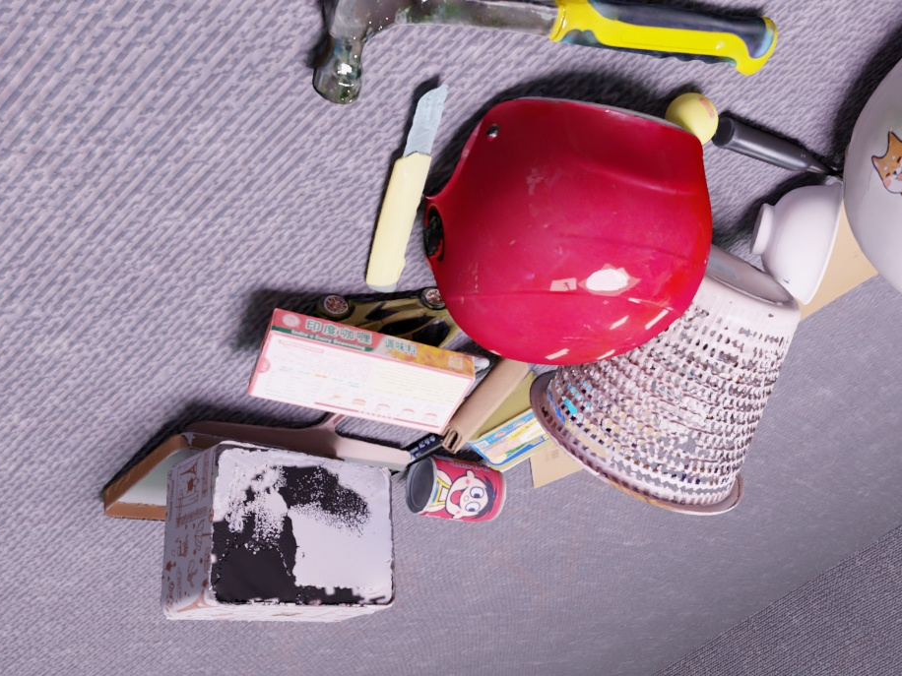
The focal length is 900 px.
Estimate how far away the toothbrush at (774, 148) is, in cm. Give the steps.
Edges: (715, 131), (837, 172)
Real size parallel to the image plane ≈ 11.3 cm
Size in the image = √((837 - 715)² + (172 - 131)²) = 129 px
Depth = focal length · real size / size in the image = 900 · 11.3 / 129 = 78.8 cm
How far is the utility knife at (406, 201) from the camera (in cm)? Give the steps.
Edges: (431, 89), (378, 290)
Real size parallel to the image plane ≈ 14.8 cm
Size in the image = √((431 - 378)² + (290 - 89)²) = 208 px
Depth = focal length · real size / size in the image = 900 · 14.8 / 208 = 64.0 cm
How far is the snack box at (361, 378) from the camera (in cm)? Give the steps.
Edges: (261, 349), (464, 398)
Real size parallel to the image plane ≈ 16.1 cm
Size in the image = √((464 - 261)² + (398 - 349)²) = 209 px
Depth = focal length · real size / size in the image = 900 · 16.1 / 209 = 69.3 cm
